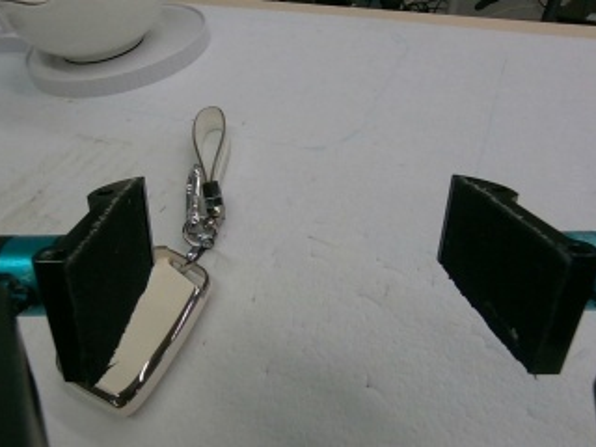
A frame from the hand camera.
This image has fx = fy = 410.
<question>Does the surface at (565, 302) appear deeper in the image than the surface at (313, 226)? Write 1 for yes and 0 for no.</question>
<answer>0</answer>
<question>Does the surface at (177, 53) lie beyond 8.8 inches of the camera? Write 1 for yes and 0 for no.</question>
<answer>1</answer>
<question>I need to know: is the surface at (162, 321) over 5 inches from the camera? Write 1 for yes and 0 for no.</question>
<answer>1</answer>
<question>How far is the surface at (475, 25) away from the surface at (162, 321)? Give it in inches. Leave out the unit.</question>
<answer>13.7</answer>
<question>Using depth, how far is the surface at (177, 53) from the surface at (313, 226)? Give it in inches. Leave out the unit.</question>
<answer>8.6</answer>
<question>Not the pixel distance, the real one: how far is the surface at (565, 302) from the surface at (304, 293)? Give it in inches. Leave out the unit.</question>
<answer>4.3</answer>
